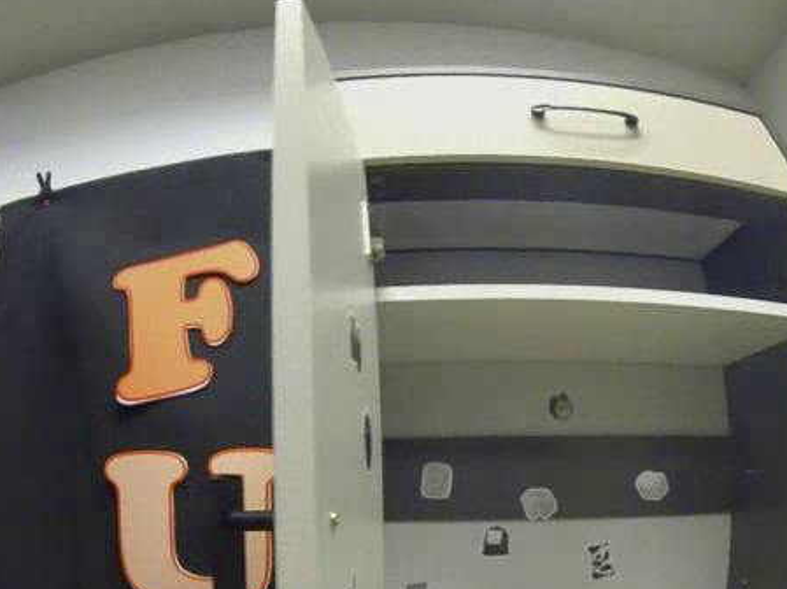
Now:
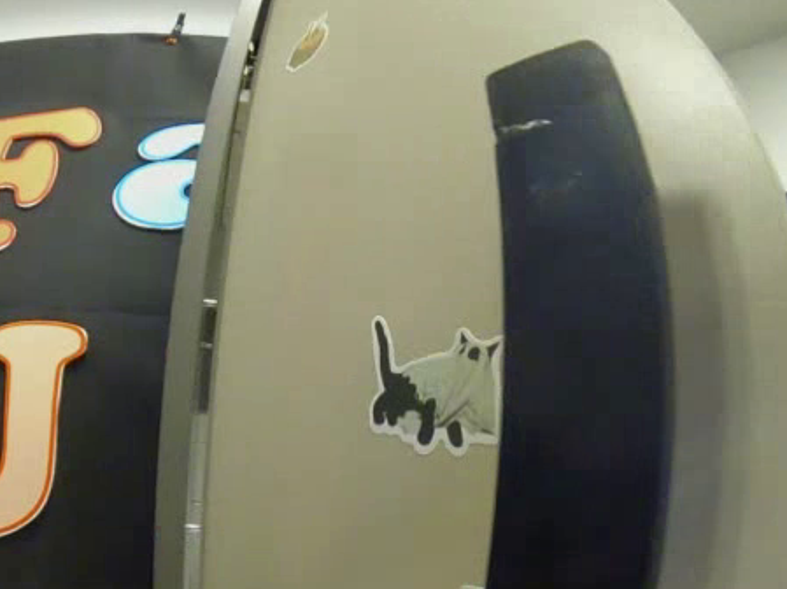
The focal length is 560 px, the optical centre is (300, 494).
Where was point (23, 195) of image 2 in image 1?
[210, 334]
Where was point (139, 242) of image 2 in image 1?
hidden
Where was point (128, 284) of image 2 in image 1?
hidden
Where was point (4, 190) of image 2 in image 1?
[192, 330]
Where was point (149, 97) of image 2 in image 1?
hidden
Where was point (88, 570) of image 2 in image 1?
out of view
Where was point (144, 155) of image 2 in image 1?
hidden
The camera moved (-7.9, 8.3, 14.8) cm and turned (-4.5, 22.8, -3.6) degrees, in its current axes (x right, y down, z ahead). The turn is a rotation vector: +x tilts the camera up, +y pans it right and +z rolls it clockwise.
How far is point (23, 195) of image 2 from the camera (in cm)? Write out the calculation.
Same point in image 1: (210, 334)
Lens distortion: too large to triangulate
Depth ≈ 62.4 cm
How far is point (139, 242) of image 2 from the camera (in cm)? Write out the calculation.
Same point in image 1: hidden, so can't triangulate
Depth ≈ 67.3 cm
